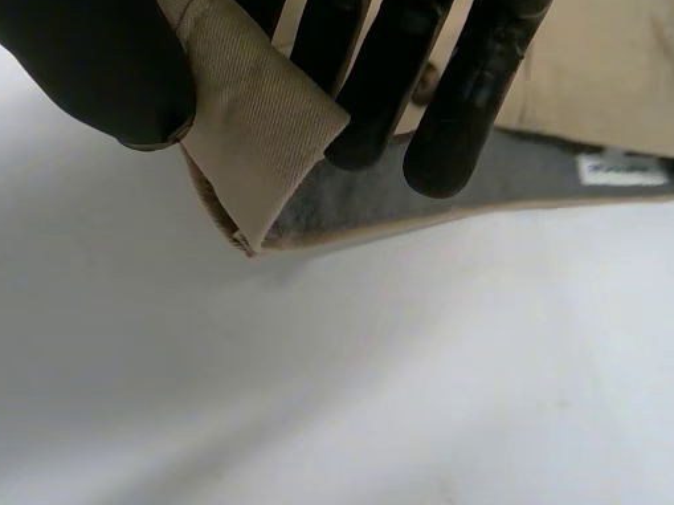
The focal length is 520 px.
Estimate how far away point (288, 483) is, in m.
0.188
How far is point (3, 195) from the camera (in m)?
0.181
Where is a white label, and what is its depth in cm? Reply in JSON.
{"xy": [620, 170], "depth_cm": 29.2}
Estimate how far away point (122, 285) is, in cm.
18.7
